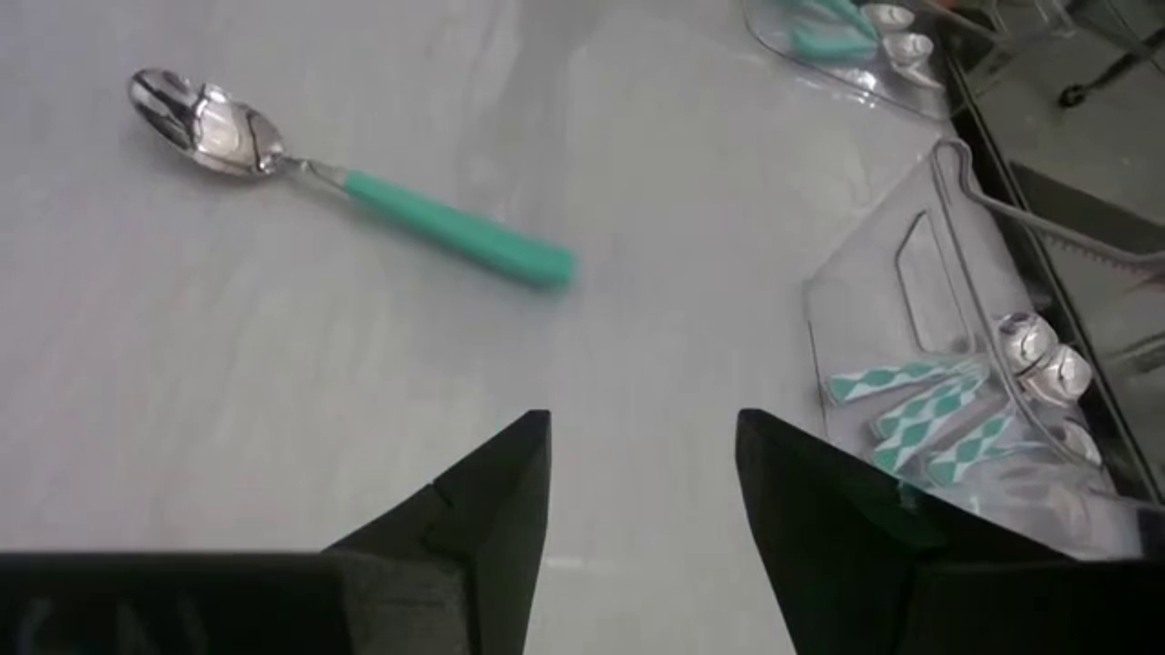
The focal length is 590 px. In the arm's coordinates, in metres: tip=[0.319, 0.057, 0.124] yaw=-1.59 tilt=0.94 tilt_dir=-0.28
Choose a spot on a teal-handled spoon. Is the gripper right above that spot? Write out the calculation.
Teal-handled spoon: pixel (221, 133)
Where the gripper would land: (492, 555)
Gap right in the picture ≈ -0.132 m
Gap up in the picture ≈ 0.154 m
Picture right, in the arm's axes = (cos(yaw), sin(yaw)) = (cos(-1.59), sin(-1.59)) = (-0.019, -1.000)
Picture up, in the arm's axes = (-sin(yaw), cos(yaw)) = (1.000, -0.019)
Move = gap right · picture right + gap up · picture up = -0.132 · (-0.019, -1.000) + 0.154 · (1.000, -0.019) = (0.157, 0.129) m
Target = tip + move = (0.319, 0.057) + (0.157, 0.129) = (0.476, 0.186) m
Distance to move = √(0.157² + 0.129²) = 0.203 m
Lined up (within 0.02 m)? 0.203 ≥ 0.02, so no
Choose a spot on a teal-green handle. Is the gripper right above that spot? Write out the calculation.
Teal-green handle: pixel (528, 257)
Where the gripper would land: (492, 555)
Gap right in the picture ≈ 0.004 m
Gap up in the picture ≈ 0.129 m
Picture right, in the arm's axes = (cos(yaw), sin(yaw)) = (cos(-1.59), sin(-1.59)) = (-0.019, -1.000)
Picture up, in the arm's axes = (-sin(yaw), cos(yaw)) = (1.000, -0.019)
Move = gap right · picture right + gap up · picture up = 0.004 · (-0.019, -1.000) + 0.129 · (1.000, -0.019) = (0.129, -0.006) m
Target = tip + move = (0.319, 0.057) + (0.129, -0.006) = (0.448, 0.051) m
Distance to move = √(0.129² + (-0.006)²) = 0.129 m
Lined up (within 0.02 m)? 0.129 ≥ 0.02, so no
